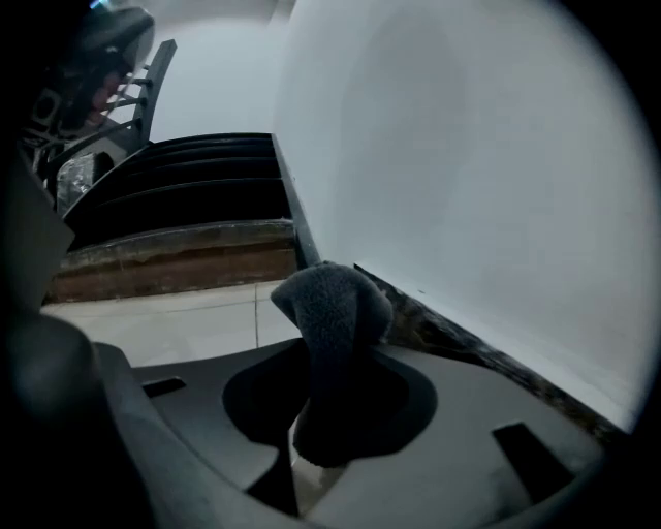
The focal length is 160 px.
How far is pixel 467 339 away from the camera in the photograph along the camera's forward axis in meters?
0.078

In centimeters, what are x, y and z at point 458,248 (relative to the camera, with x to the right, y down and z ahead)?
(9.3, -0.9, 9.6)

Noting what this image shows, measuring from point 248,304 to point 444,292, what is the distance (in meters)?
0.360

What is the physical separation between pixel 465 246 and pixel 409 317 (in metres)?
0.075

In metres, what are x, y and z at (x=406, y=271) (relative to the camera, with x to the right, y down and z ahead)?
(0.072, 0.011, 0.140)

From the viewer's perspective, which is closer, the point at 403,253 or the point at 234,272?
the point at 403,253

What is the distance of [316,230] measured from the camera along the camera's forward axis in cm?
32.6

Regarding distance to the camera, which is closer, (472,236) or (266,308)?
(472,236)

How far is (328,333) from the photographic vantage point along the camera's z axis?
3.18 inches

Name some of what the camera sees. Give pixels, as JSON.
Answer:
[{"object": "baseboard", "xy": [470, 346]}, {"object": "grey fluffy cloth", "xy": [333, 306]}]

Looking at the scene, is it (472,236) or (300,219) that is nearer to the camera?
(472,236)

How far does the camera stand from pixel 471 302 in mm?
86

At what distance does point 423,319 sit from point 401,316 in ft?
0.079

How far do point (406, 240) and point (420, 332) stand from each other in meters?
0.084

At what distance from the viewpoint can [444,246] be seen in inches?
4.16

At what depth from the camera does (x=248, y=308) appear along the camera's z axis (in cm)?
31.0

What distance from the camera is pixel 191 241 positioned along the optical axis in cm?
30.1

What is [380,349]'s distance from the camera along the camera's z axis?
7.4 centimetres
